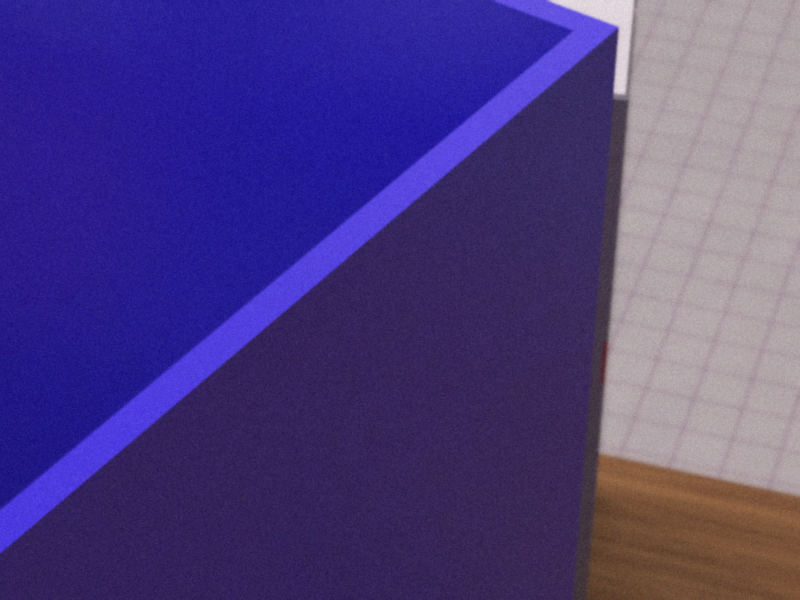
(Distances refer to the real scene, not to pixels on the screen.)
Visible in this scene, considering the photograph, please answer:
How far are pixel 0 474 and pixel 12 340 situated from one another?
0.132 ft

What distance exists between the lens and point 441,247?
18.02 inches

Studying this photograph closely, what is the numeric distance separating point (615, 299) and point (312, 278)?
1734 mm

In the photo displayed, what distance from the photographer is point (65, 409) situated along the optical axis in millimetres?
615

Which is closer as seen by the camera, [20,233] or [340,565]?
[340,565]

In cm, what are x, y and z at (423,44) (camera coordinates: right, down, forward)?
(0.4, -4.3, 50.3)

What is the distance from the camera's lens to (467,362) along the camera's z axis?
1.580 ft

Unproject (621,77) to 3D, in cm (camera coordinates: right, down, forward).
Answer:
(4.4, -4.4, 58.7)

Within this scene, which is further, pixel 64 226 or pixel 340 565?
pixel 64 226

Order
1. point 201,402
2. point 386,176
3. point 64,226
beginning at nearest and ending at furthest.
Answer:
point 201,402, point 386,176, point 64,226

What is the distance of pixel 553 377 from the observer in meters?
0.514

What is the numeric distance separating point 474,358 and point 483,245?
2.2 centimetres

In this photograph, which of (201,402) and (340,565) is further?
(340,565)

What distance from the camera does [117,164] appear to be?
565mm

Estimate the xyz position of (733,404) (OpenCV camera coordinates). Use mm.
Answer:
(232, 73, 2062)

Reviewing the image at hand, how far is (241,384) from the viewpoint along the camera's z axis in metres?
0.419

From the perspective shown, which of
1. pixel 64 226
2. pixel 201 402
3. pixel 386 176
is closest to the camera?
pixel 201 402

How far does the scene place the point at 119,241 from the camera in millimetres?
577

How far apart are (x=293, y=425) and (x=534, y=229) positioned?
0.223 ft

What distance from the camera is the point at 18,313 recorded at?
60.7 centimetres

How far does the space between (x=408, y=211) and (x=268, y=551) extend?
55 millimetres

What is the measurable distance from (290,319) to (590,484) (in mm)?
230

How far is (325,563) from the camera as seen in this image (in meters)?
0.464
